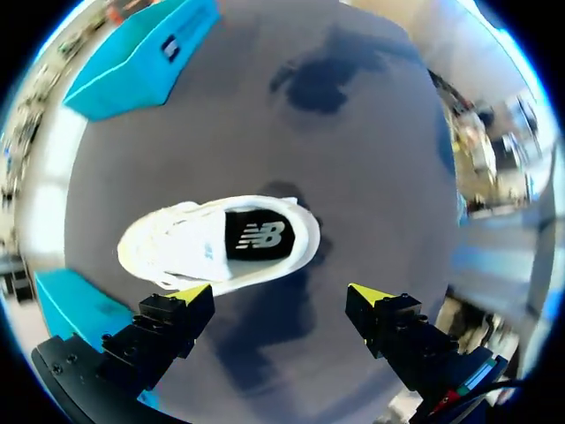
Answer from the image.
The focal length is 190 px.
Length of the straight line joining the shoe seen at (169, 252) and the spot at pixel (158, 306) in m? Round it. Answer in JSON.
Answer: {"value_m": 0.12}
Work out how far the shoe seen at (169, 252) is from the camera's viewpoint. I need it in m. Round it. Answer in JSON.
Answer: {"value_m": 0.17}
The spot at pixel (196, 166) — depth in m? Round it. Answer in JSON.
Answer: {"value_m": 0.26}
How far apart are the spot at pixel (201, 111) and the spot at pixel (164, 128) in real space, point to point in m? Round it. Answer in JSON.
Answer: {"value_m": 0.08}
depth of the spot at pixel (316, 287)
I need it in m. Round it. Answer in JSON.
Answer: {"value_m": 0.26}
